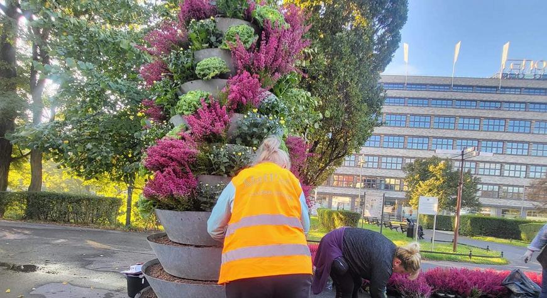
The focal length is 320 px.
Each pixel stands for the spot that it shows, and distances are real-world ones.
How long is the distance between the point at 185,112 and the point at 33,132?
294 centimetres

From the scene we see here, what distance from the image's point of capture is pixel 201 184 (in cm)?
307

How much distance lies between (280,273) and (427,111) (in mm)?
56177

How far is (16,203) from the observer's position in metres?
13.6

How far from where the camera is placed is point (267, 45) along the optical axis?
3275 millimetres

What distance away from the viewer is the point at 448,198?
112 feet

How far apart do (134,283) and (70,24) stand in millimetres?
3725

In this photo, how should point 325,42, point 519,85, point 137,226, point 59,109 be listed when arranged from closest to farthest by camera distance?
point 325,42 < point 59,109 < point 137,226 < point 519,85

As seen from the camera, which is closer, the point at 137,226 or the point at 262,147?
the point at 262,147

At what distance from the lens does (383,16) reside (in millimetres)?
6953

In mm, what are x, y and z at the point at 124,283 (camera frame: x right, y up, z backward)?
(-2711, -2442, -5910)

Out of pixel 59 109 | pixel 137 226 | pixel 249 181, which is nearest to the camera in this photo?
pixel 249 181

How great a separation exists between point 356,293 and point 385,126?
51.4 meters

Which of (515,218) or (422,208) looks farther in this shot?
(515,218)

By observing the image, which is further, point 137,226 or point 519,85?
point 519,85

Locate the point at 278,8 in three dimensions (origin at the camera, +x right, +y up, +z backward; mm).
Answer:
(62, 1631, -3770)

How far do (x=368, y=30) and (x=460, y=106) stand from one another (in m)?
53.2

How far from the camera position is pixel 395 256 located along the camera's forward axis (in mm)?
3293

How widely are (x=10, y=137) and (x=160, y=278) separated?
3.95 metres

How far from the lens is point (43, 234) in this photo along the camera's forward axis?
10.2 metres

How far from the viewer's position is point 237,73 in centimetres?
331

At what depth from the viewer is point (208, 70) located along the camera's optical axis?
10.6 ft

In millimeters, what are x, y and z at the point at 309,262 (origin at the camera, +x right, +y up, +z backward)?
(221, -693, -1983)
